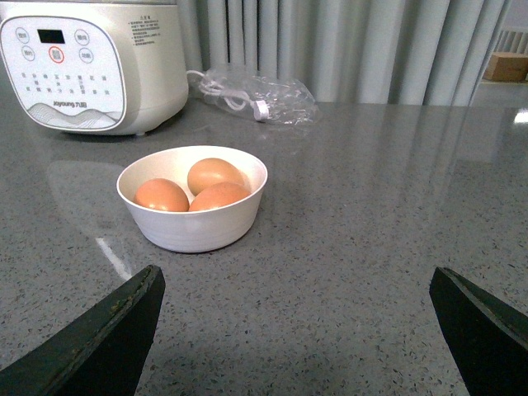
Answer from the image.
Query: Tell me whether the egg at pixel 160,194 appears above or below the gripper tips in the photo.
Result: above
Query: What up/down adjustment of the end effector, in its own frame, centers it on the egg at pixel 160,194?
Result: 5.0 cm down
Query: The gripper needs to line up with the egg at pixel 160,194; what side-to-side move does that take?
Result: 8.8 cm left
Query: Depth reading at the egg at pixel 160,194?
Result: 24.9 cm
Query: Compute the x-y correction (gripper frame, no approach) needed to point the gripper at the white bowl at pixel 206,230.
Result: 4.9 cm left, then 6.4 cm down
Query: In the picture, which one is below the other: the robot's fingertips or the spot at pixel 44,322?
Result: the spot at pixel 44,322
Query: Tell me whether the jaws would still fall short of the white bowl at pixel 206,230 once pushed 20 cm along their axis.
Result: no
